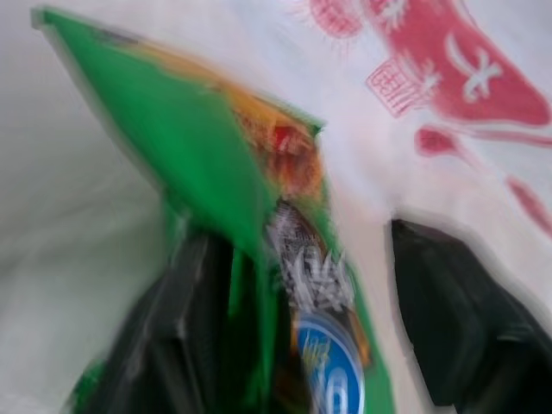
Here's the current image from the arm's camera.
[request] Which is nearer to the camera, would you say: the spot at (279, 145) or the spot at (421, 366)?
[reply] spot at (421, 366)
[request] Is the spot at (307, 137) more in the foreground than the green packet seen at (186, 172)? Return a boolean.
[reply] false
[request] Could you estimate how far the spot at (267, 134) is from the camera, in centimetres? Round it. Just the number.
[reply] 10
[request] What is the distance between the camera and the spot at (429, 231), in centimetres? Round it. Just the number.
[reply] 9
[request] Measure the spot at (307, 137) to the green packet seen at (186, 172), straight line. (Unit: centimetres) Round it. Just the number.
[reply] 5
[request] Guess how far the spot at (435, 162) is from the lens. (Unit: centimetres) Round it. Just the number.
[reply] 22
[request] How far off is the spot at (385, 153) from whoever took this picture, in centimetres? Round it. Just the number.
[reply] 21
